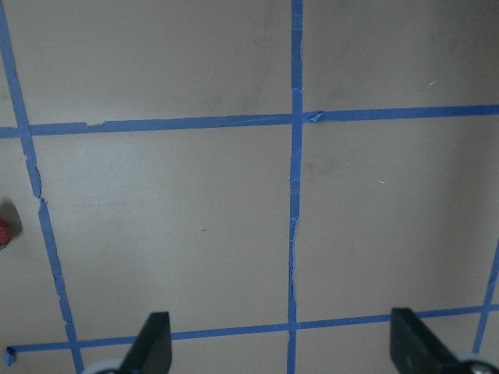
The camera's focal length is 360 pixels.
Input: Quick one: gripper-relative move to the strawberry, all three components, in cm? A rough figure will do. Answer in a sentence.
Output: For the tool tip to get to the strawberry, move it 24 centimetres left, 1 centimetre up and 17 centimetres forward.
